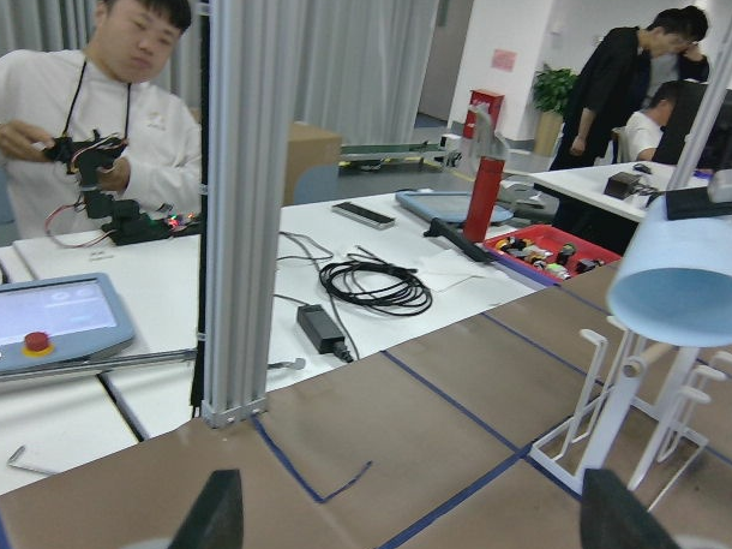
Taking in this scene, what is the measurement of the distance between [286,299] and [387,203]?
2.180 feet

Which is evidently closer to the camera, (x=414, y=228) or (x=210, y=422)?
(x=210, y=422)

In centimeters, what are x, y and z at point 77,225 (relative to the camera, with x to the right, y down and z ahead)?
(-60.6, -10.3, 117.9)

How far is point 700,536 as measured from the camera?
57.9cm

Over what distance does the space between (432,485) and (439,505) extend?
0.080 ft

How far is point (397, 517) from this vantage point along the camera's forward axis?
21.19 inches

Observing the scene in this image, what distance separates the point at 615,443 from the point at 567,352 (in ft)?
0.659

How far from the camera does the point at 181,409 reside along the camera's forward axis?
72.0cm

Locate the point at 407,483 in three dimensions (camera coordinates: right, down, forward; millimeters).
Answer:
(43, 218, 579)

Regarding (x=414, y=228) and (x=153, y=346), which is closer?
(x=153, y=346)

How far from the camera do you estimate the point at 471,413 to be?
69.9 centimetres

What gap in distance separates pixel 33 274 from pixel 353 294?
0.553 m

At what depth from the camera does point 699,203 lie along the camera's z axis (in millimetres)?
411

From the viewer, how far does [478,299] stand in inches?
45.10

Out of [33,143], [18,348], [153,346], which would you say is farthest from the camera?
[33,143]

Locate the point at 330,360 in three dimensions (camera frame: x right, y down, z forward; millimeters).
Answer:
(-55, 135, 871)

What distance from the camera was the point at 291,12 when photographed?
1.445 ft

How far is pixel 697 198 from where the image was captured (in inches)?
16.11

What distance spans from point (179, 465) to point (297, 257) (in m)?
0.672

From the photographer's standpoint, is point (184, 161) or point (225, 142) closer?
point (225, 142)

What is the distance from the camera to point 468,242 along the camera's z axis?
1364 millimetres

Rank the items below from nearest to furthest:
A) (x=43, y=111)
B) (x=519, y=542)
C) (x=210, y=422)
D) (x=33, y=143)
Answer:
(x=519, y=542), (x=210, y=422), (x=33, y=143), (x=43, y=111)

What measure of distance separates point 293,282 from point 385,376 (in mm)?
395
